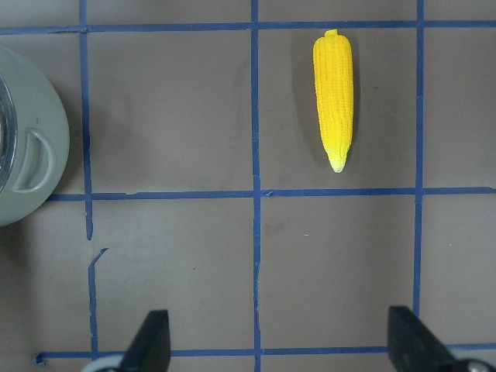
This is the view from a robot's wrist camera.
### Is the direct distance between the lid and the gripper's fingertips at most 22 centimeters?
No.

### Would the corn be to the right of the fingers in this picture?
Yes.

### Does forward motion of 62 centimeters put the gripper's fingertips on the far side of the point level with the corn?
Yes.

